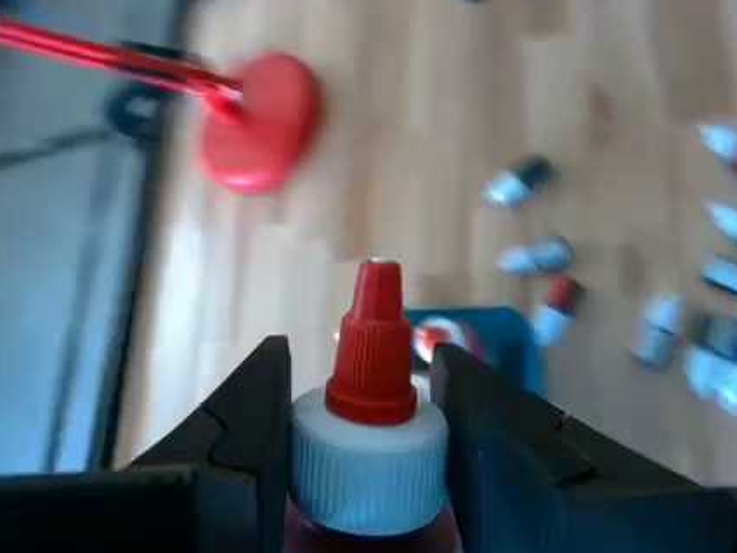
### Can you tell how far the spot at pixel 274,354 is from the camera? Report lengths in metres.
0.096

### What's the camera's distance to the spot at pixel 229,42? Report lengths in metres.
0.648

### I'm trying to figure out if the spot at pixel 19,66 or the spot at pixel 231,186 is closer to the camera. Which?
spot at pixel 231,186

### Determine whether the spot at pixel 276,96 or the spot at pixel 550,389 is closer to the camera.
spot at pixel 550,389

### Range to the spot at pixel 401,224? Report lengths in metres.
0.470

